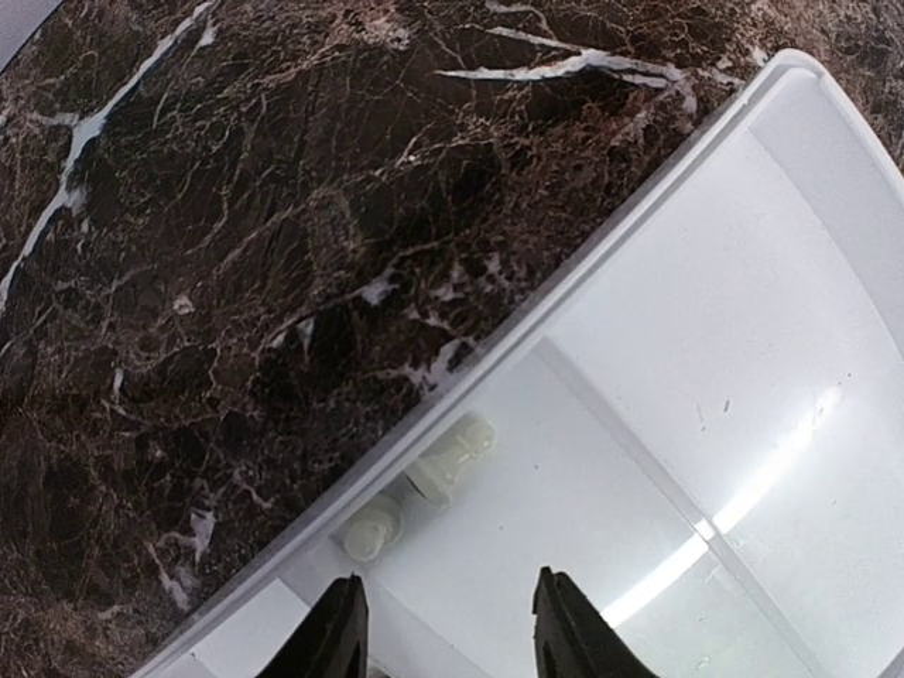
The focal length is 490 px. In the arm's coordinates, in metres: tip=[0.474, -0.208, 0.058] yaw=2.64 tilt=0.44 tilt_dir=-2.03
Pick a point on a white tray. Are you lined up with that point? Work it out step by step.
White tray: pixel (692, 399)
Where the gripper would land: (453, 538)
Gap right in the image: about 0.068 m
Gap up in the image: about 0.036 m
Image right, in the arm's axes = (cos(yaw), sin(yaw)) = (cos(2.64), sin(2.64)) = (-0.877, 0.481)
Image up, in the arm's axes = (-sin(yaw), cos(yaw)) = (-0.481, -0.877)
Move = gap right * image right + gap up * image up = 0.068 * (-0.877, 0.481) + 0.036 * (-0.481, -0.877) = (-0.077, 0.001) m
Target = tip + move = (0.474, -0.208) + (-0.077, 0.001) = (0.397, -0.207) m
Length of the move = sqrt((-0.077)^2 + 0.001^2) = 0.077 m
Lined up (within 0.02 m)? 0.077 >= 0.02, so no
